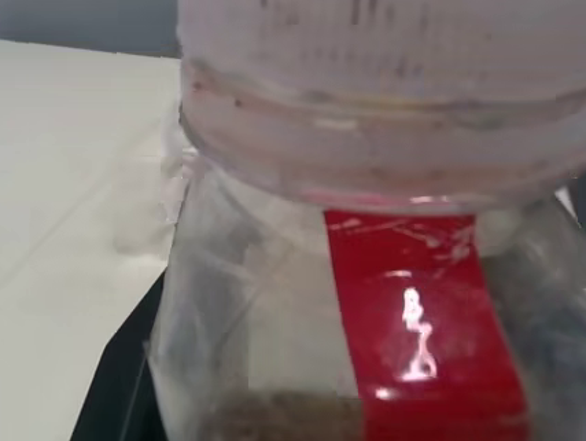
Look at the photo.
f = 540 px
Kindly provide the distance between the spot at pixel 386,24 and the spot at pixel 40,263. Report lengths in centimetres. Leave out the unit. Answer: 36
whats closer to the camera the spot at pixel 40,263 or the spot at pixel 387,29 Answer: spot at pixel 387,29
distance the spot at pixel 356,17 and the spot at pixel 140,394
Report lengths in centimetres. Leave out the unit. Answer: 5
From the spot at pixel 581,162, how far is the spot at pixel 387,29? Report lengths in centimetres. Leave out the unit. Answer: 3
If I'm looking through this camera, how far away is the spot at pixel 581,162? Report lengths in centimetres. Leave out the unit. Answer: 7
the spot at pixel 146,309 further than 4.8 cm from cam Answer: Yep.
